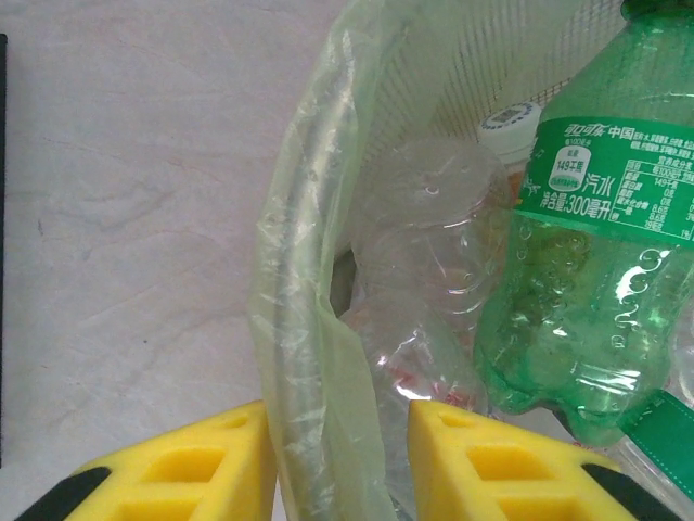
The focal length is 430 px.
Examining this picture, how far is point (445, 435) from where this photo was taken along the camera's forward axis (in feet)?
0.22

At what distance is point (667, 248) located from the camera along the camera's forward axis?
0.12 m

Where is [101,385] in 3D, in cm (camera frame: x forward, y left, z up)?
(31.7, 18.0, -9.3)

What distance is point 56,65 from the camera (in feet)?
1.23

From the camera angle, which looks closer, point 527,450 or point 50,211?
point 527,450

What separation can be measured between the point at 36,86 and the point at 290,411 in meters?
0.43

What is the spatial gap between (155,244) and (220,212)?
60 millimetres

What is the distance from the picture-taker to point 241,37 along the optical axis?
16.51 inches

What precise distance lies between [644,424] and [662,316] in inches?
1.40

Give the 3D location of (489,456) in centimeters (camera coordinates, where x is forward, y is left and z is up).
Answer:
(6.4, -2.3, -3.0)

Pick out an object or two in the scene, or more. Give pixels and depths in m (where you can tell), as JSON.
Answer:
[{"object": "green bottle", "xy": [592, 271], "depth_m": 0.128}, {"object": "thin liner", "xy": [315, 358]}]

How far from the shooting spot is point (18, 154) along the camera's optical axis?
0.35 meters

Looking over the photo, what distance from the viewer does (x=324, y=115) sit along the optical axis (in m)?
0.09

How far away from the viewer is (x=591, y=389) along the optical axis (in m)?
0.13

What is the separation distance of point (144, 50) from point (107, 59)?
0.109 ft

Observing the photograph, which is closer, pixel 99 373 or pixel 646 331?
pixel 646 331

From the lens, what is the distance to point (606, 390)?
0.429ft

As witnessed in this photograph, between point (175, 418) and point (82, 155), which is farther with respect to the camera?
point (82, 155)
